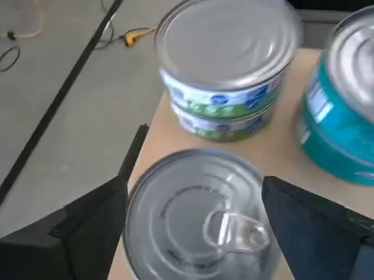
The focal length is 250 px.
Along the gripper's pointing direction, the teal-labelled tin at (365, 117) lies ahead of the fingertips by 1.3 centimeters.
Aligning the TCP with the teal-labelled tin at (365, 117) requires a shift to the right.
